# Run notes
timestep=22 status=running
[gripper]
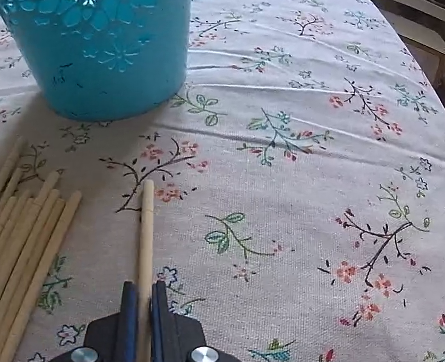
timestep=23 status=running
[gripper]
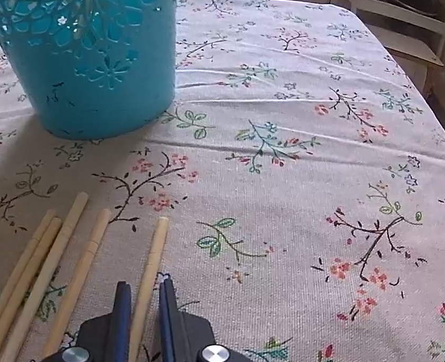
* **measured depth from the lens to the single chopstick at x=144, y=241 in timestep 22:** 136mm.
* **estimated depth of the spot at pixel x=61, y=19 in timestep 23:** 127mm.
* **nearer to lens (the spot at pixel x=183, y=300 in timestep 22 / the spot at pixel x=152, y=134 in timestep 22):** The spot at pixel x=183, y=300 in timestep 22.
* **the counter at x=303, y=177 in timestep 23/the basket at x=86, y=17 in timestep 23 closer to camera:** The basket.
